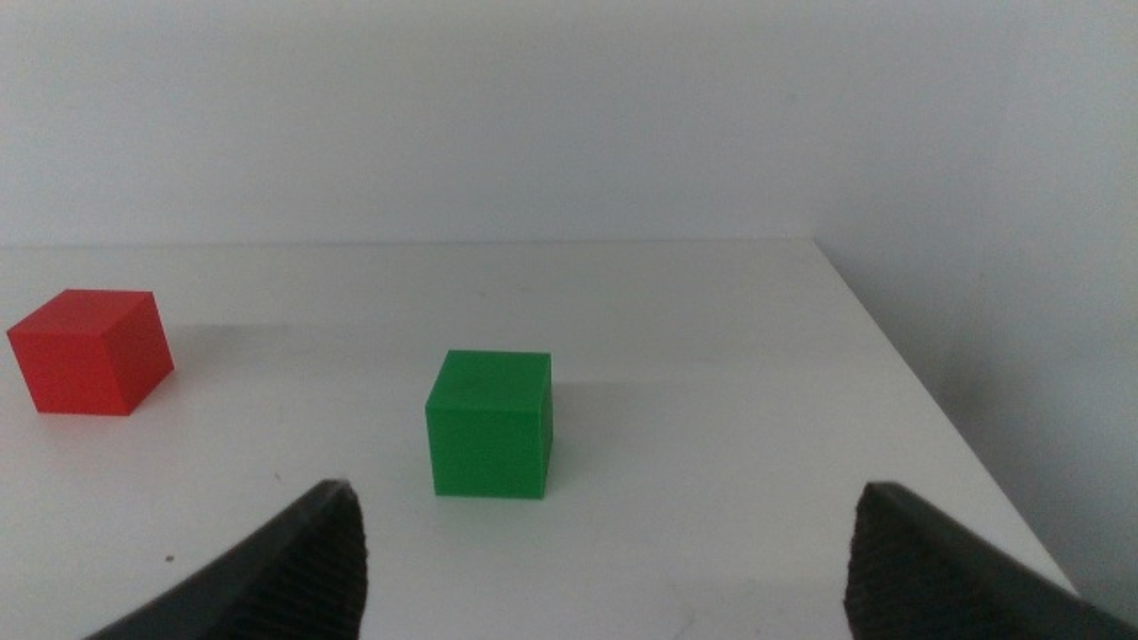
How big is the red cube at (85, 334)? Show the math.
Real size ≈ 7.3 cm
Opposite edges: (73, 290), (108, 413)
Size in the image = √((108 − 73)² + (413 − 290)²) = 128 px
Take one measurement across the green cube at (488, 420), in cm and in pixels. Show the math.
Real size ≈ 6.7 cm
Opposite edges: (488, 352), (488, 495)
Size in the image = 495 − 352 = 143 px
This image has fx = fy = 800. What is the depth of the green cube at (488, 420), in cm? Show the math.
Depth = focal length × real size / size in the image = 800 × 6.7 / 143 = 37.5 cm
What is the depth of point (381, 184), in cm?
61.6
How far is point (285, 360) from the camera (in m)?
0.486
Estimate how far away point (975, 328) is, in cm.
65.8
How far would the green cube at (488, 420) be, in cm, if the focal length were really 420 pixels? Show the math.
Depth = focal length × real size / size in the image = 420 × 6.7 / 143 = 19.7 cm
